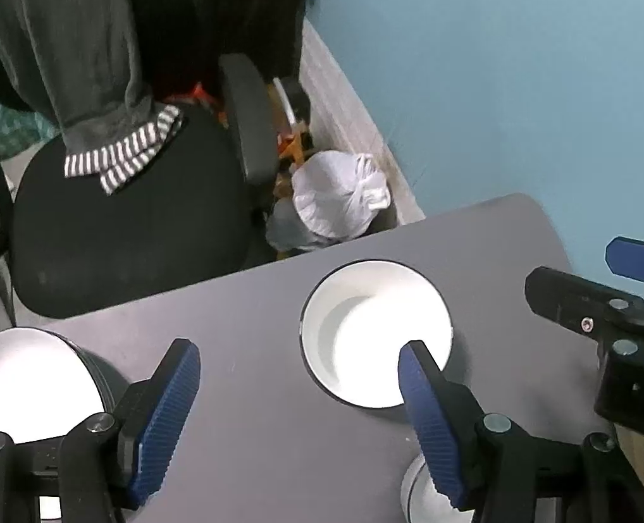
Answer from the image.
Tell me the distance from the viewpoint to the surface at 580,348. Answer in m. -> The surface at 580,348 sits about 0.357 metres away.
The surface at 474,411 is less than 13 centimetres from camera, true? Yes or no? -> Yes
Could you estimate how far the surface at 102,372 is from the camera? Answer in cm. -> 29.9 centimetres or so.
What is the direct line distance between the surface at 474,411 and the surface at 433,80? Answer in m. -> My estimate is 0.562 metres.
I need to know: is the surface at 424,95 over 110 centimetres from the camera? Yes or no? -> No
